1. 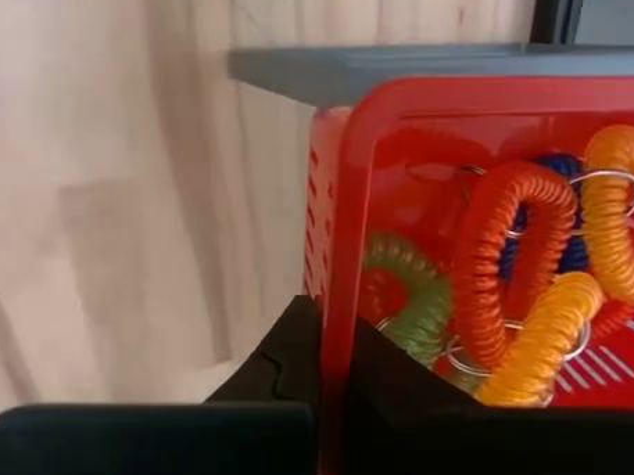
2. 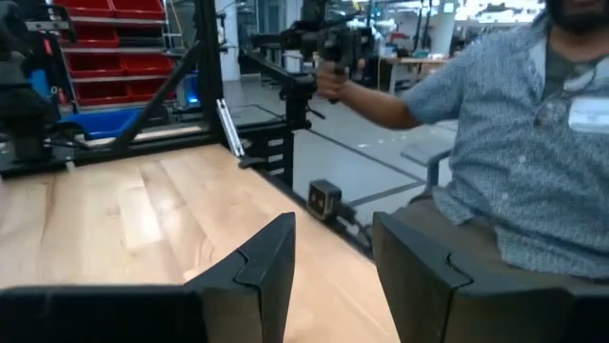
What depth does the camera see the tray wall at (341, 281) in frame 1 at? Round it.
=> 3 in from the camera.
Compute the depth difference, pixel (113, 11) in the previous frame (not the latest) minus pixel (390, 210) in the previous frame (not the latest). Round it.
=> It's 3 in farther away.
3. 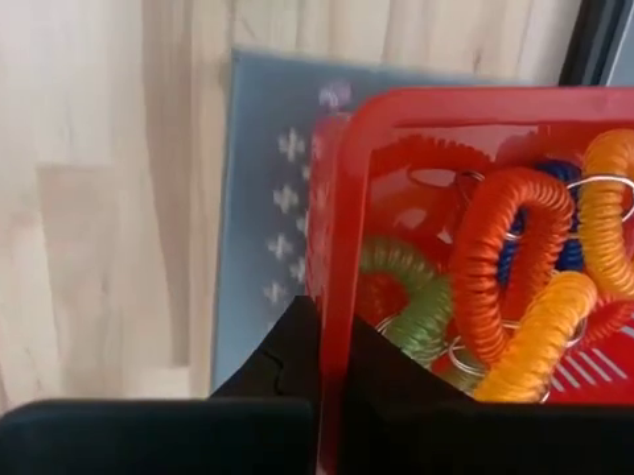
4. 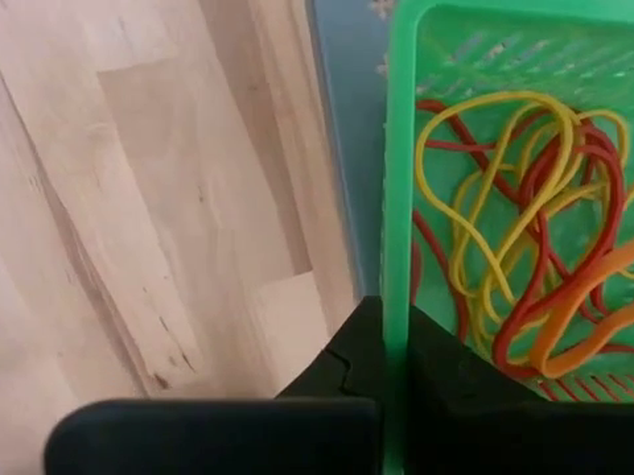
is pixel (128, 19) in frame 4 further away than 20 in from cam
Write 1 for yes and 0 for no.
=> 0
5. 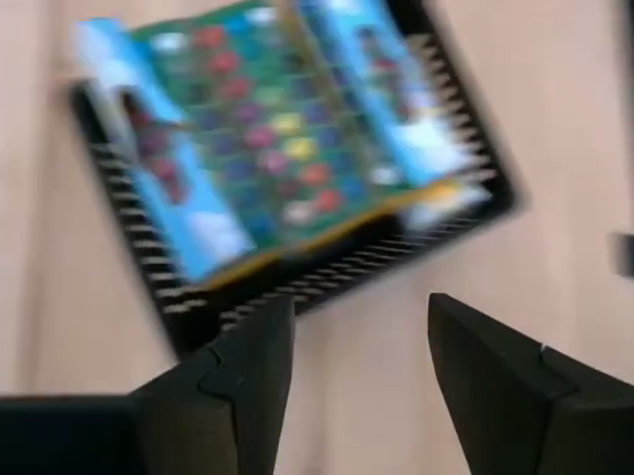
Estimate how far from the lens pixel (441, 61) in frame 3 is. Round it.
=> The camera is 11 in from pixel (441, 61) in frame 3.
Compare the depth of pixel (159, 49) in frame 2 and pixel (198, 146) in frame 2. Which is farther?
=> The more distant is pixel (159, 49) in frame 2.
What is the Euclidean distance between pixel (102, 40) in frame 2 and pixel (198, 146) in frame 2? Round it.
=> Just about 156 in.
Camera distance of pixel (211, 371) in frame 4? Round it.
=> Approximately 13 in.
